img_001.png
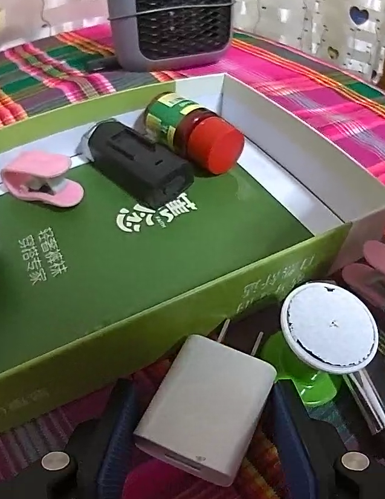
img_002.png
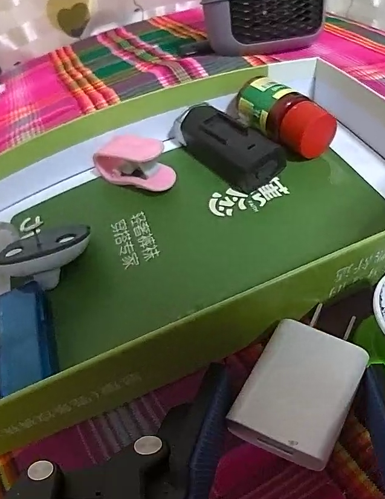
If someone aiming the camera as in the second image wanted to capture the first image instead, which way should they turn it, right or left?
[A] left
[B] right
[B] right
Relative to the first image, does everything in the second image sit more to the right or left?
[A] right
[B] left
[A] right
